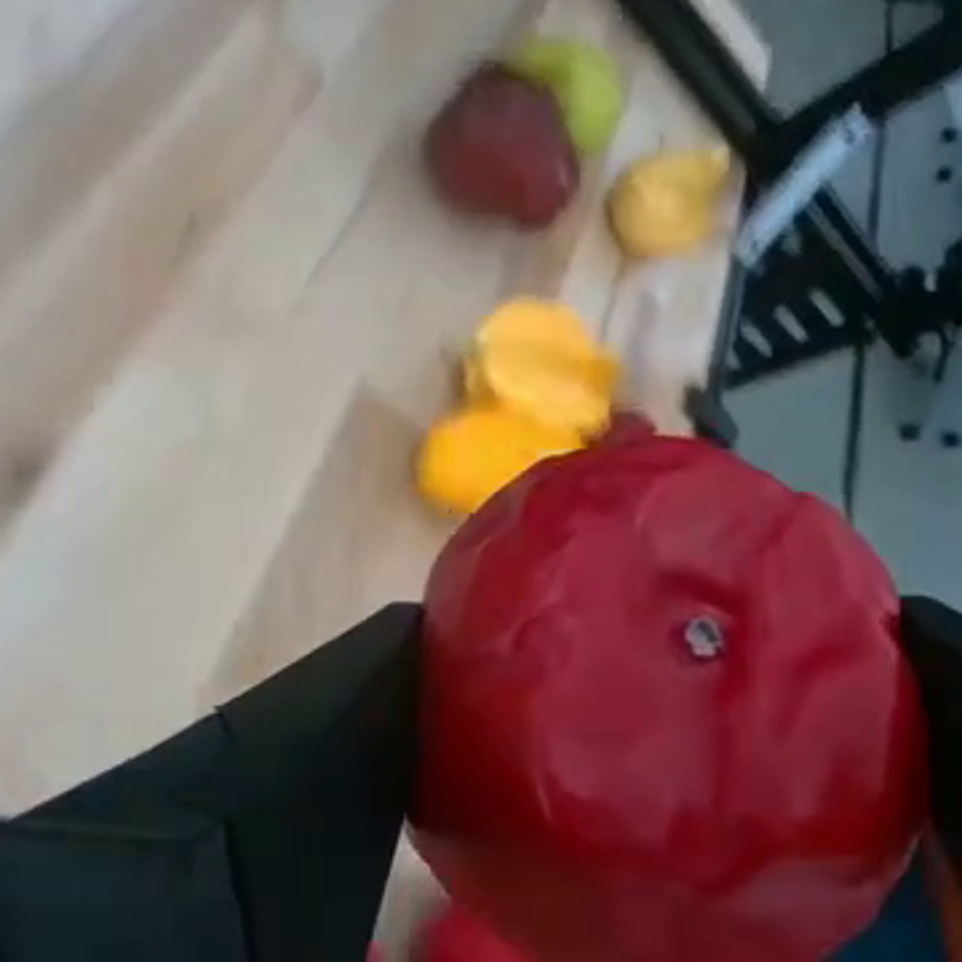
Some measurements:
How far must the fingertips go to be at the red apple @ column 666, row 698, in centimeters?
2.6

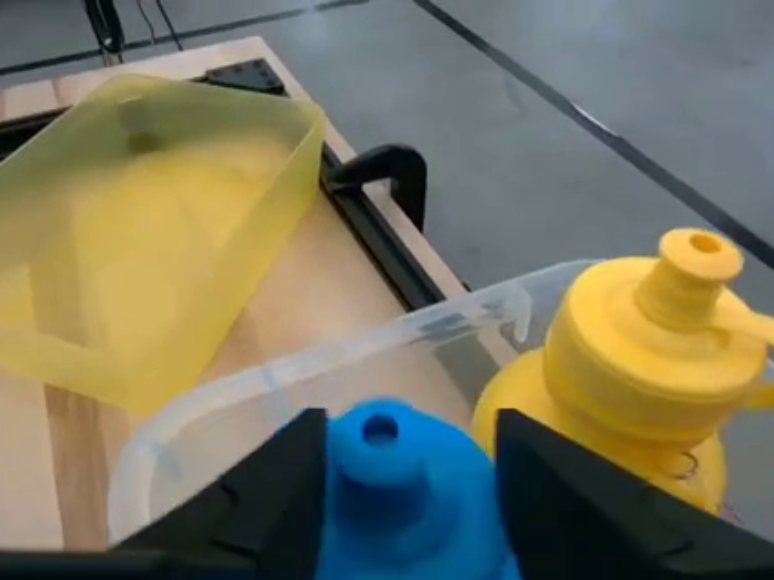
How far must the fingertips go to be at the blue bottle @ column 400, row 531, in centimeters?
2.0

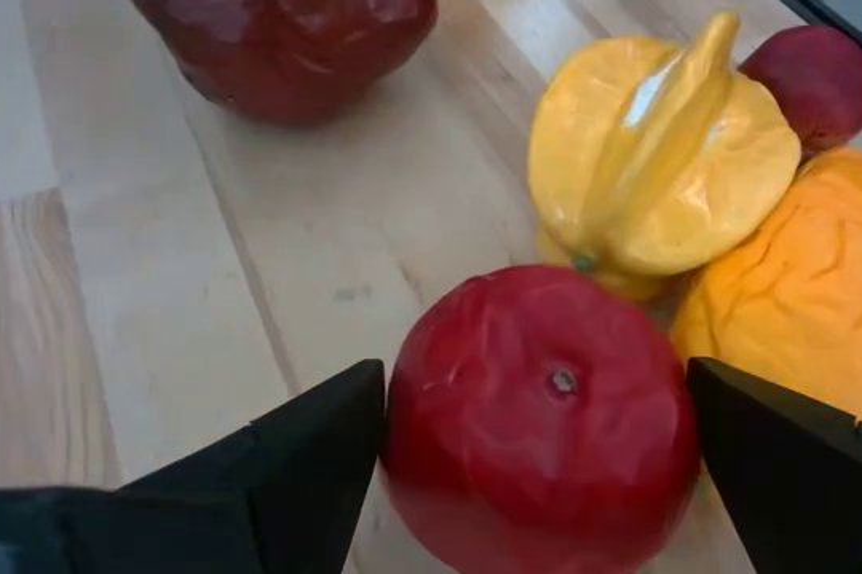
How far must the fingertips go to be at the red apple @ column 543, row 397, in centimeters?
2.2

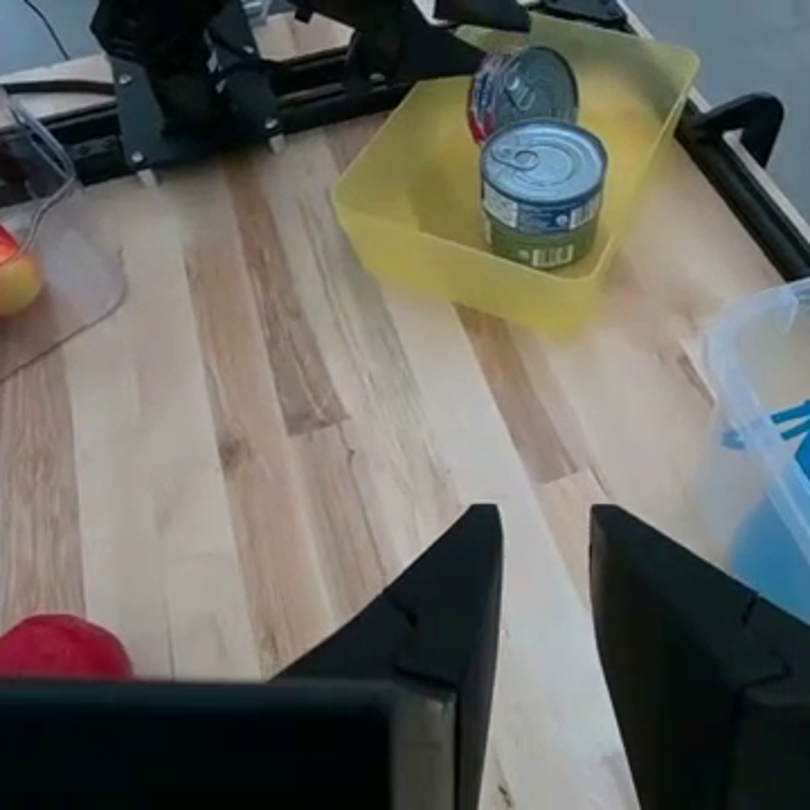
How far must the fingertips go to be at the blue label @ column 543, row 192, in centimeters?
40.7

